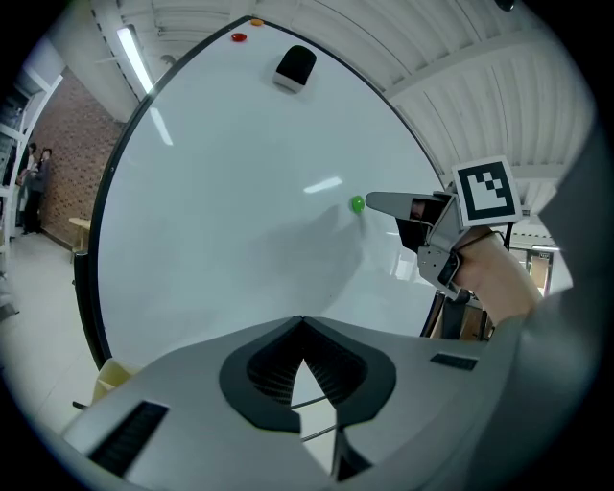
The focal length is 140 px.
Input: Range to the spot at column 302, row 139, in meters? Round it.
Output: 0.20 meters
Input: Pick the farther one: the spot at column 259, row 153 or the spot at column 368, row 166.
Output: The spot at column 368, row 166
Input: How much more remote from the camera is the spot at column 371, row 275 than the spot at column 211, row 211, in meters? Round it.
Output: 0.16 meters
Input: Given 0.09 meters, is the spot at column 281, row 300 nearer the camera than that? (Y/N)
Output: N
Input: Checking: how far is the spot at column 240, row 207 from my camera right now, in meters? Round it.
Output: 0.17 meters
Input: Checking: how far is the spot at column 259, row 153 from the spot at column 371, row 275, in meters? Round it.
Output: 0.32 meters
